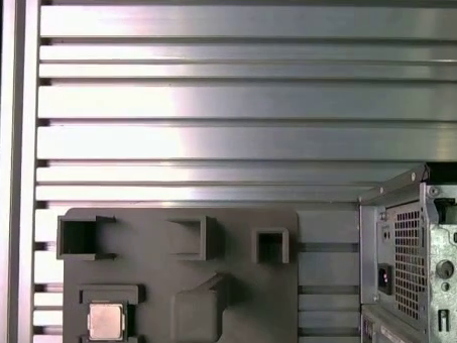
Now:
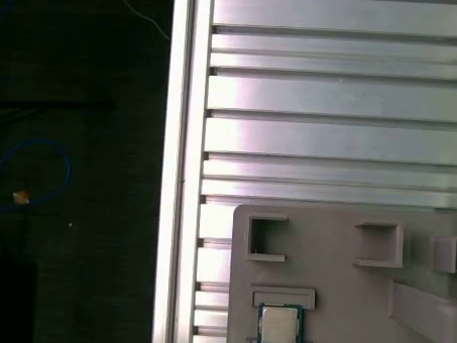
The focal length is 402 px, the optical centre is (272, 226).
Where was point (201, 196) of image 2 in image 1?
[36, 201]
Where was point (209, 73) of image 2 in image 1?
[39, 83]
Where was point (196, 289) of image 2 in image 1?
[35, 290]
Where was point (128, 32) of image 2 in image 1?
hidden
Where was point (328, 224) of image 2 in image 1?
[154, 222]
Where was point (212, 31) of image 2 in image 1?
[41, 43]
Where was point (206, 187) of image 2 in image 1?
[41, 193]
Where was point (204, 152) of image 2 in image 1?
[37, 160]
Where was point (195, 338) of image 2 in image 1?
[35, 338]
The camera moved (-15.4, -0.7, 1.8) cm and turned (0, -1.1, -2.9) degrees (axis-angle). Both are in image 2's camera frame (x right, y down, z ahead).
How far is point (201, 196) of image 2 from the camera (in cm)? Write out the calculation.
Match in image 1: (36, 201)
Lens distortion: small
With the camera's turn undone = (36, 201) rotated by (0, 1.1, 2.9) degrees = (48, 190)
Shift in x = 48 - 201 = -153 px
Pixels from centre = 48 - 272 = -224 px
Depth = (focal length * move right - pixels from centre * move ahead) / shift = (402 * (-15.4) - (-224) * 1.8) / (-153) = (-6190.8 - (-403.2)) / (-153) = -5787.6 / (-153) = 37.8 cm
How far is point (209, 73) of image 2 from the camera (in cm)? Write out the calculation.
Match in image 1: (39, 83)
Lens distortion: small
With the camera's turn undone = (39, 83) rotated by (0, 1.1, 2.9) degrees = (57, 73)
Shift in x = 57 - 209 = -152 px
Pixels from centre = 57 - 272 = -215 px
Depth = (focal length * move right - pixels from centre * move ahead) / shift = (402 * (-15.4) - (-215) * 1.8) / (-152) = (-6190.8 - (-387)) / (-152) = -5803.8 / (-152) = 38.2 cm
